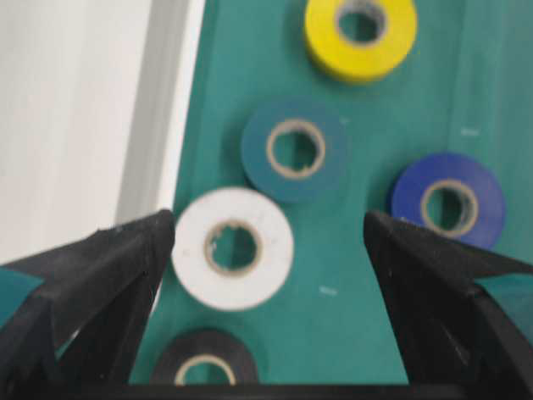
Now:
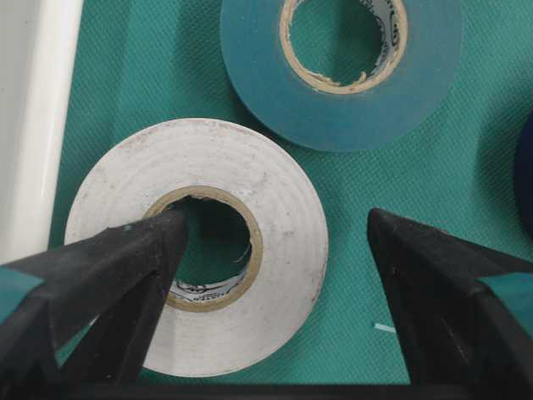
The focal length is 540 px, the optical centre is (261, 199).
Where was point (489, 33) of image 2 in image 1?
[366, 148]
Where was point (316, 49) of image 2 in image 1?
[285, 157]
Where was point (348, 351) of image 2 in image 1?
[306, 304]
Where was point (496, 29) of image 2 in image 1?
[370, 146]
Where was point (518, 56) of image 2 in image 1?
[381, 158]
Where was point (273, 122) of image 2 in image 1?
[266, 189]
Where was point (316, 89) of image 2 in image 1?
[285, 174]
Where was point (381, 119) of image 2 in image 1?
[315, 187]
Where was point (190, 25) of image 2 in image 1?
[226, 147]
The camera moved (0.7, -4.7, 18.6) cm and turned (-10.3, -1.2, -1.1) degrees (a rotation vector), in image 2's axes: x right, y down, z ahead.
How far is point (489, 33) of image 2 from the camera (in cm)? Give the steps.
Same point in image 1: (366, 148)
Lens distortion: small
With the camera's turn undone = (366, 148) rotated by (10.3, 1.2, 1.1) degrees = (384, 49)
Parallax in x = 384 - 489 = -105 px
Pixels from centre = 384 - 261 = 123 px
Depth = (focal length * move right - pixels from centre * move ahead) / parallax = (540 * 0.7 - 123 * 18.6) / (-105) = (378 - 2287.8) / (-105) = -1909.8 / (-105) = 18.2 cm
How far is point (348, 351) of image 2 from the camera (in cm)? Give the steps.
Same point in image 1: (306, 304)
Lens distortion: small
With the camera's turn undone = (306, 304) rotated by (10.3, 1.2, 1.1) degrees = (315, 207)
Parallax in y = 207 - 351 = -144 px
Pixels from centre = 207 - 199 = 8 px
Depth = (focal length * move down - pixels from centre * move ahead) / parallax = (540 * (-4.7) - 8 * 18.6) / (-144) = (-2538 - 148.8) / (-144) = -2686.8 / (-144) = 18.7 cm
